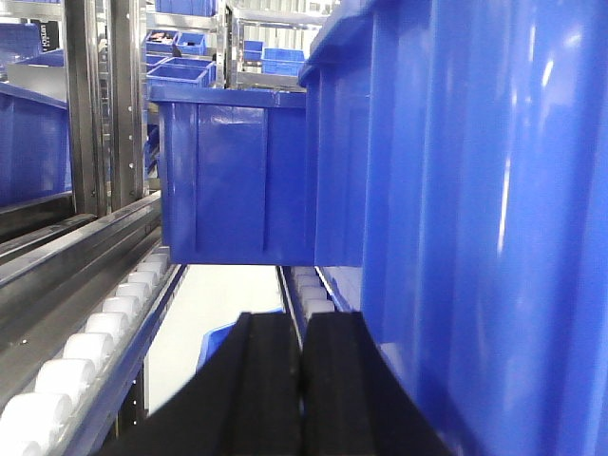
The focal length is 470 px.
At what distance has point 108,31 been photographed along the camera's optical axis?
32.73 inches

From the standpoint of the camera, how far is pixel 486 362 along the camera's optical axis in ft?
0.503

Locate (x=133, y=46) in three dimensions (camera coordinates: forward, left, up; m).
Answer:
(0.844, 0.284, 0.287)

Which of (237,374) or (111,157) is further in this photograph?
(111,157)

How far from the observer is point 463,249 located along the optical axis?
165mm

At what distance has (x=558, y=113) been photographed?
0.127 m

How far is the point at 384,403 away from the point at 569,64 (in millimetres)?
100

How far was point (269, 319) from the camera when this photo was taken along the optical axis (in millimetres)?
107

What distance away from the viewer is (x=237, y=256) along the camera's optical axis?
20.14 inches

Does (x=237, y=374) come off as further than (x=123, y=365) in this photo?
No

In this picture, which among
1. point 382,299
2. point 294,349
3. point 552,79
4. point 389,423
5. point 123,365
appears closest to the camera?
point 389,423

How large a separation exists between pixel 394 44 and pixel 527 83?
89 mm

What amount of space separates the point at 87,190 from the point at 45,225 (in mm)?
111

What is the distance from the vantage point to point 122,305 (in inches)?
16.35

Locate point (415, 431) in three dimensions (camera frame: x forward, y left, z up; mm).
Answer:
(71, -18, -34)

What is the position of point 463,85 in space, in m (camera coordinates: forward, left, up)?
(0.161, -0.058, 0.041)

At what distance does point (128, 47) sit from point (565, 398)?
2.830 ft

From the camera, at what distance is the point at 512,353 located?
5.68 inches

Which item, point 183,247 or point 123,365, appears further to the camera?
point 183,247

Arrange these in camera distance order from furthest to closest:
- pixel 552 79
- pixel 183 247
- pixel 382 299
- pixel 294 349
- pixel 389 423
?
pixel 183 247
pixel 382 299
pixel 552 79
pixel 294 349
pixel 389 423

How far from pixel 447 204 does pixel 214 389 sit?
12.0cm

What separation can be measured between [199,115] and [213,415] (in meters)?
0.434

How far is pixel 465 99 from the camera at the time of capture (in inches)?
6.30
